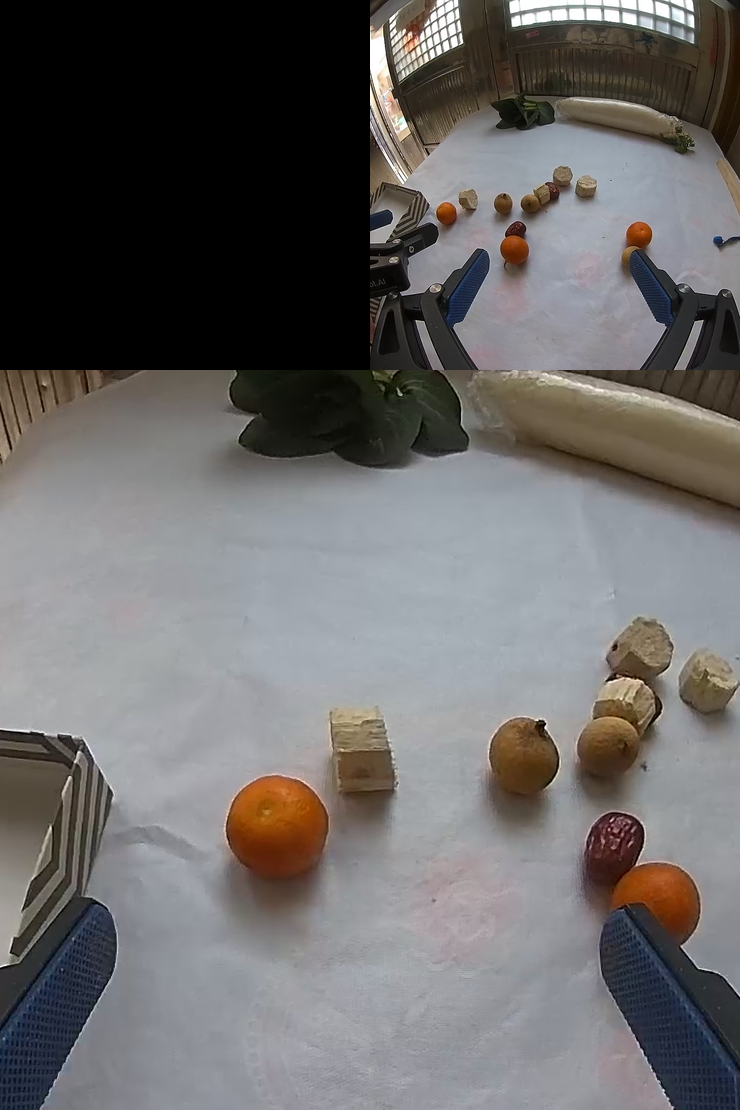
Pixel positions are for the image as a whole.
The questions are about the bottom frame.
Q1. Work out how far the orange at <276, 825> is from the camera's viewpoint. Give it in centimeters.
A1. 18.4 cm

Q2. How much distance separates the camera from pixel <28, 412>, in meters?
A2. 0.564 m

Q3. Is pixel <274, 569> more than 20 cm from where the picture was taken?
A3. Yes

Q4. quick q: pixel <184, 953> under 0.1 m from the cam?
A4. No

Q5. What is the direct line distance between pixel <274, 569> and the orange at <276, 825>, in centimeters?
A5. 16.2 cm

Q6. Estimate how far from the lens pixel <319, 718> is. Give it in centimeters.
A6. 24.2 cm

